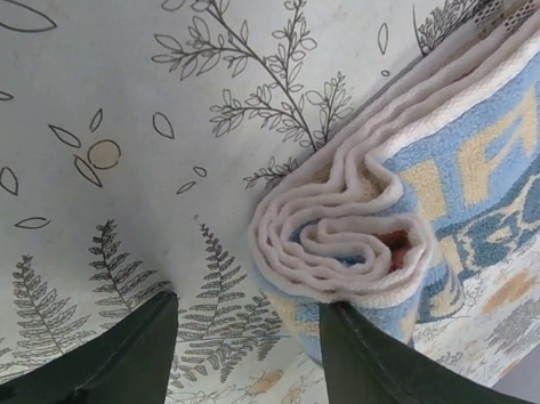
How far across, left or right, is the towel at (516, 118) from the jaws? right by 8.4 cm
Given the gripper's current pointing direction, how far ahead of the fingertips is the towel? about 4.5 cm
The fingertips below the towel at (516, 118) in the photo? yes
